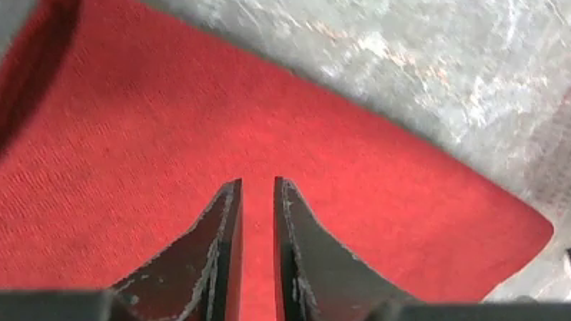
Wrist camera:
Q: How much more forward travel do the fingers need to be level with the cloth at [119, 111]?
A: 3.7 cm
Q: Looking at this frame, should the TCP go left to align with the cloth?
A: Yes
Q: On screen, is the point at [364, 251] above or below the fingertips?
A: Below
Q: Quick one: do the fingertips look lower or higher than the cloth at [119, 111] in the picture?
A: Lower
